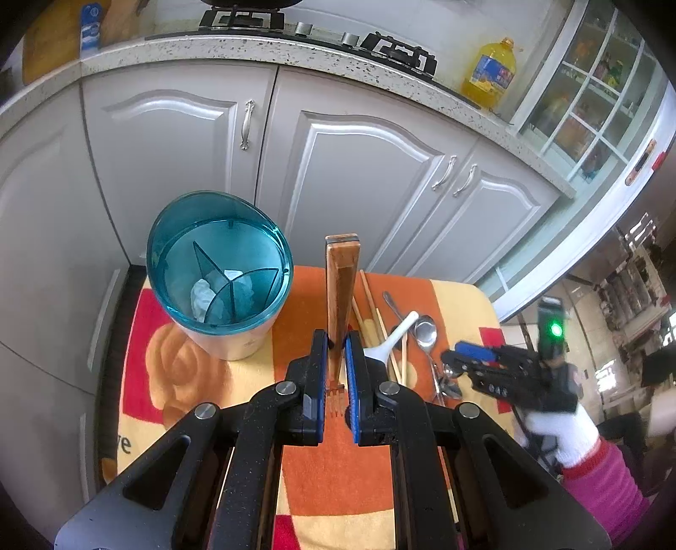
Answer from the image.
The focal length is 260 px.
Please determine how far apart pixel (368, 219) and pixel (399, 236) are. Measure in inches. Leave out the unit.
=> 4.8
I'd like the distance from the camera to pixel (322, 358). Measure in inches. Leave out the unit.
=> 3.8
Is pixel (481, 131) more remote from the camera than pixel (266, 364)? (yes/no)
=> yes
